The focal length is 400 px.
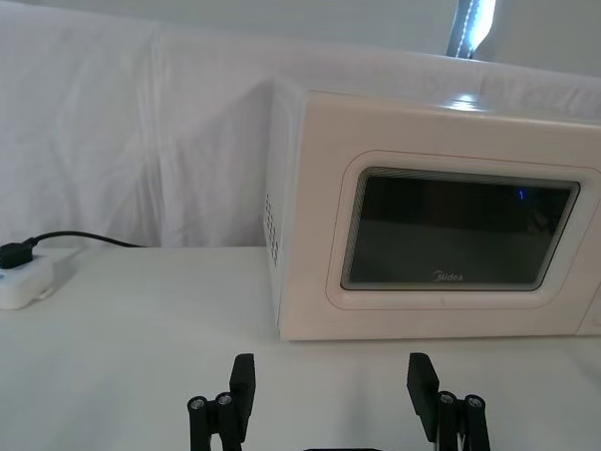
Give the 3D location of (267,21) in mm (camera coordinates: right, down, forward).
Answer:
(-64, -401, 780)

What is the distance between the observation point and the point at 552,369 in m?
0.42

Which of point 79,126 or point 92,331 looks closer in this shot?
point 92,331

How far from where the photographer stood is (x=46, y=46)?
1.707ft

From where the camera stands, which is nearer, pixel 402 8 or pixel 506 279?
pixel 506 279

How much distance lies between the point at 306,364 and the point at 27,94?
1.668ft

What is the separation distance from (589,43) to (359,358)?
1.00 m

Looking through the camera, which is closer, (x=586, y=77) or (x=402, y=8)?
(x=586, y=77)

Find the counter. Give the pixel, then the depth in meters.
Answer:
(332, 382), 0.374 meters

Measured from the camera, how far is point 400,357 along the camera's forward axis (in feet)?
1.36

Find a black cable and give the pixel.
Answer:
[76, 233]

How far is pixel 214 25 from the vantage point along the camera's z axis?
75.3 centimetres

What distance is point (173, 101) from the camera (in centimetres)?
57.3

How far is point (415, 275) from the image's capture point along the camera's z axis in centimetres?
40.0

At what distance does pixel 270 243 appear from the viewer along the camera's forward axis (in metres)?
0.55

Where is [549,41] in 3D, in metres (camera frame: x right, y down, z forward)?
(0.582, -0.430, 0.907)

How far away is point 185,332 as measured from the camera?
0.42 m

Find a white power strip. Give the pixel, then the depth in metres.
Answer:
(18, 288), 0.419 metres

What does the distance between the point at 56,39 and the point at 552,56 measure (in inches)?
39.95

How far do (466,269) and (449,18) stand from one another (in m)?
0.68
